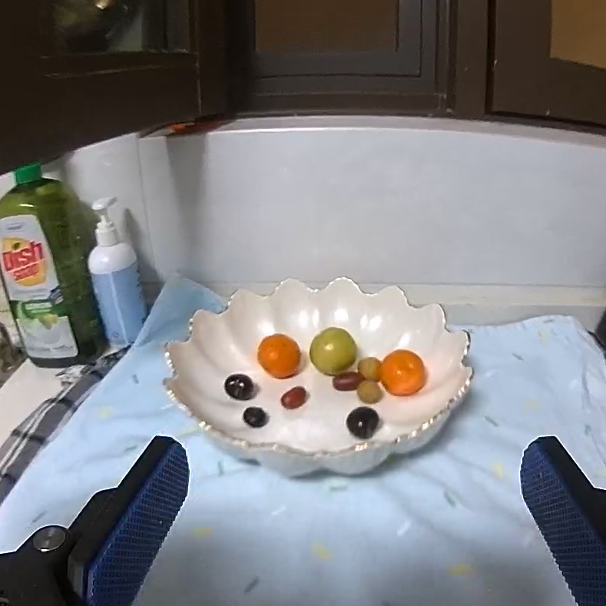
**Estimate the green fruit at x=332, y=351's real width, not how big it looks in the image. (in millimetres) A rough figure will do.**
49 mm

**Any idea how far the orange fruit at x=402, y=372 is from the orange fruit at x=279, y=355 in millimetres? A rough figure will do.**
126 mm

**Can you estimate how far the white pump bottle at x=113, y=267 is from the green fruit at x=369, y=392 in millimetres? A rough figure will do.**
319 mm

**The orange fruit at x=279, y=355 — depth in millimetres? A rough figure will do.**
475 mm

